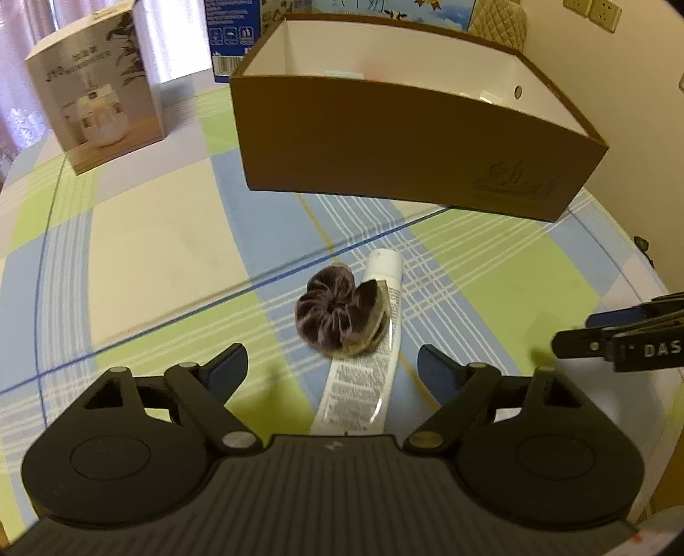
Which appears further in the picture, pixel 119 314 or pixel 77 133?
pixel 77 133

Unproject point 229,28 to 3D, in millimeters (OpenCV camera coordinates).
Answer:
(-147, -341, 335)

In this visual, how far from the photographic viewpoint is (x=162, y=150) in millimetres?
321

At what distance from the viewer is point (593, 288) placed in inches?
9.89

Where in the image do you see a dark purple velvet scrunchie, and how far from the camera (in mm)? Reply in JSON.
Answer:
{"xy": [337, 314], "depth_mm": 183}

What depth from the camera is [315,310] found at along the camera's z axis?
7.50 inches

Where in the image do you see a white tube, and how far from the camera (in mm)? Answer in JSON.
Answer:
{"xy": [367, 367], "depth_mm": 199}

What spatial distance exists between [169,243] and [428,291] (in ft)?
0.730

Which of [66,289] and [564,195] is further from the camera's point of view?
[564,195]

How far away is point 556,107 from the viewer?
0.267 meters

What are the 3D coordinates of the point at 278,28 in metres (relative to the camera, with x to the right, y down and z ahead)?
(-0.067, -0.296, 0.302)

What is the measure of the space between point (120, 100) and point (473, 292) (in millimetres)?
411

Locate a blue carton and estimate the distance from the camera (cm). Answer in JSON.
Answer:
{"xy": [233, 38], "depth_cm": 34.8}

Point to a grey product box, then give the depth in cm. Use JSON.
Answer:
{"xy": [98, 89], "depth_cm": 23.2}

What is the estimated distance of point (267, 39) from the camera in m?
0.268

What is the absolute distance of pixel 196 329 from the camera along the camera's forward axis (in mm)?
215

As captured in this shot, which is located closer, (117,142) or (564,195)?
(564,195)

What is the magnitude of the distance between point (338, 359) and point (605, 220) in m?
0.403

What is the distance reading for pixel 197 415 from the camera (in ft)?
0.219

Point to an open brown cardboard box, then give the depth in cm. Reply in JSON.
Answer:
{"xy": [410, 145], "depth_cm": 23.6}

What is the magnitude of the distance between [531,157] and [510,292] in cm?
12.2

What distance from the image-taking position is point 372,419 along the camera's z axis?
0.602ft
